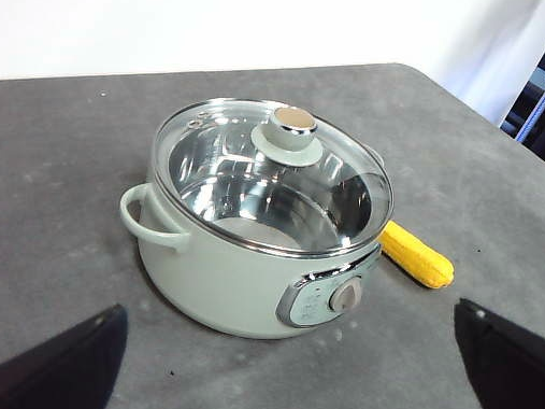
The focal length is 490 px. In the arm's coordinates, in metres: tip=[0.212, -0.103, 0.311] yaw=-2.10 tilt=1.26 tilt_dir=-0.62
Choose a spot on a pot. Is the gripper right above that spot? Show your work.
Pot: at (253, 272)
Spot straight below the gripper: below the picture
Gap right in the picture ≈ 0.014 m
Gap up in the picture ≈ 0.197 m
Picture right, in the arm's axes = (cos(yaw), sin(yaw)) = (cos(-2.10), sin(-2.10)) = (-0.505, -0.863)
Picture up, in the arm's axes = (-sin(yaw), cos(yaw)) = (0.863, -0.505)
Move = gap right × picture right + gap up × picture up = 0.014 × (-0.505, -0.863) + 0.197 × (0.863, -0.505) = (0.163, -0.112) m
New position = tip + move = (0.212, -0.103) + (0.163, -0.112) = (0.375, -0.215) m
Length of the move = √(0.163² + (-0.112)²) = 0.198 m
Lined up (within 0.02 m)? 0.198 ≥ 0.02, so no
